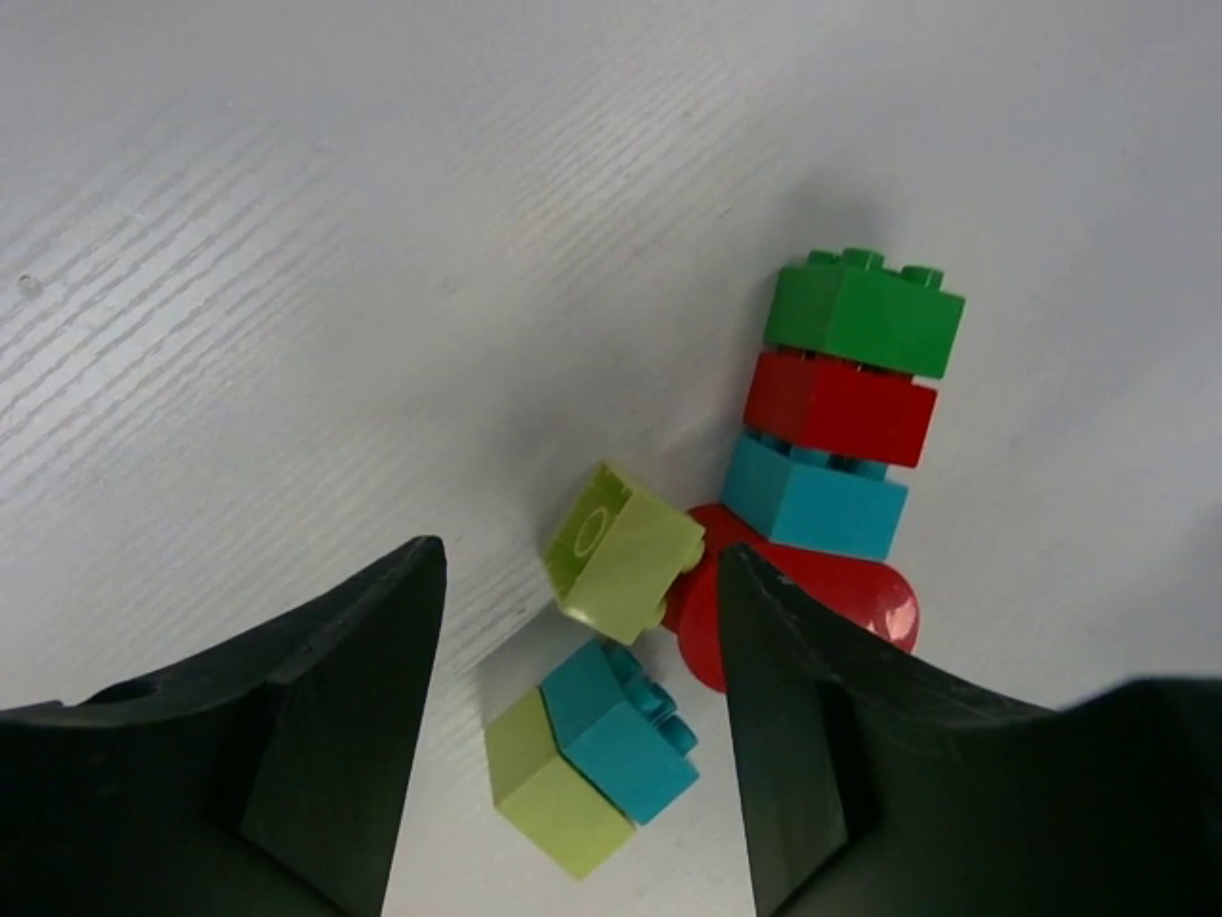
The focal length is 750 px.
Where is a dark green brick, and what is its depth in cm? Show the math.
Location: (846, 306)
Edges: (776, 288), (957, 327)
Size in pixels = sqrt((957 - 776)^2 + (327 - 288)^2) = 185 px
True size: about 4.2 cm
Distance = focal length * true size / size in pixels = 750 * 4.2 / 185 = 17.0 cm
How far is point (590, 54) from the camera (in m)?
0.164
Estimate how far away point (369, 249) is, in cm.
16.3
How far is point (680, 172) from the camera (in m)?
0.175
